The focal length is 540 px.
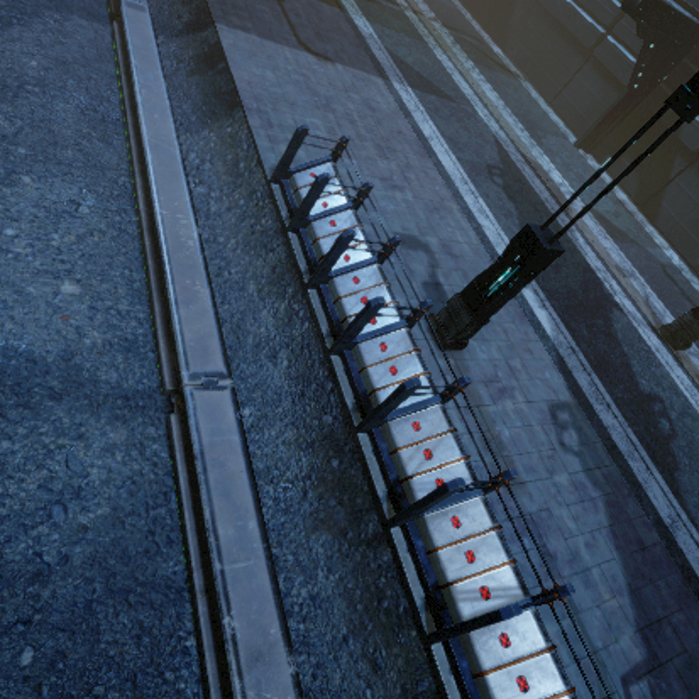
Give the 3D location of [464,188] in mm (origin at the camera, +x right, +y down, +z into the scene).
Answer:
(2819, -4017, 13128)

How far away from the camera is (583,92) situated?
2028 centimetres

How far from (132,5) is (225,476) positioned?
35.9ft

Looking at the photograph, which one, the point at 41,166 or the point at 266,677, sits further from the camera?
the point at 41,166

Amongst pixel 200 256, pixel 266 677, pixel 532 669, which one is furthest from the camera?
pixel 200 256

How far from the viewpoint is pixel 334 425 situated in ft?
24.6

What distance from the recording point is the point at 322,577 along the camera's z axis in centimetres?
684

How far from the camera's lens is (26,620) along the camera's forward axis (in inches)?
214

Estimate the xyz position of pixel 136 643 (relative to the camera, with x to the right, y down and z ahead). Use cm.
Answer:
(-219, 296, 581)

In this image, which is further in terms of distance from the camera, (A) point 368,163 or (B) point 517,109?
(B) point 517,109

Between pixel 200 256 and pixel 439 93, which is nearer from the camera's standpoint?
pixel 200 256

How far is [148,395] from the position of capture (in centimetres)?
729

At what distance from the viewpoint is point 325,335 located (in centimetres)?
794

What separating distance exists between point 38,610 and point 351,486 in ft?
11.8

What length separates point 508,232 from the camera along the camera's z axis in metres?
12.9

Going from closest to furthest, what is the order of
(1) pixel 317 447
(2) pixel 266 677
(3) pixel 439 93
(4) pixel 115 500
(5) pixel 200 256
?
(2) pixel 266 677
(4) pixel 115 500
(1) pixel 317 447
(5) pixel 200 256
(3) pixel 439 93

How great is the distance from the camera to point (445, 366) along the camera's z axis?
896 cm

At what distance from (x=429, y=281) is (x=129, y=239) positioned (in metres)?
5.33

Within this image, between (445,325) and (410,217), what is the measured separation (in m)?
3.18

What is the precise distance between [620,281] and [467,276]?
19.0 feet

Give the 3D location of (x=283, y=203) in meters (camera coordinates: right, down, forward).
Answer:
(-1.16, -2.58, 9.19)

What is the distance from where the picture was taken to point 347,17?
16318 mm

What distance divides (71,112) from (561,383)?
1041 centimetres
